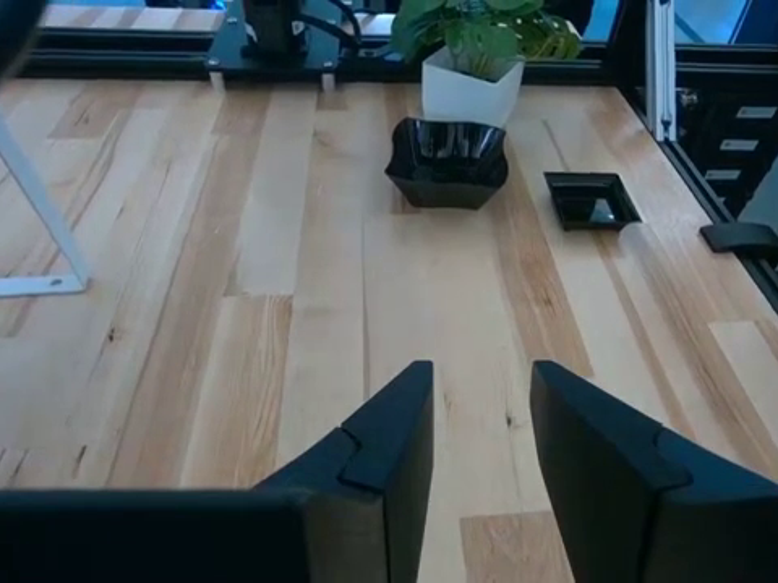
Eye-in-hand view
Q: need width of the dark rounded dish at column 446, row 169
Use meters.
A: 0.089 m.
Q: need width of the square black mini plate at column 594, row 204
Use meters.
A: 0.059 m.
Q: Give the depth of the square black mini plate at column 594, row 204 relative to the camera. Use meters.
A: 0.410 m.
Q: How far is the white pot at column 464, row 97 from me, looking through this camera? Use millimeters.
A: 429 mm.
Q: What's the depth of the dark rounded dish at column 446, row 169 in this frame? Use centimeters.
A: 41.3 cm.
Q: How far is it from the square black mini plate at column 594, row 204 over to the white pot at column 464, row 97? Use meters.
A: 0.137 m.
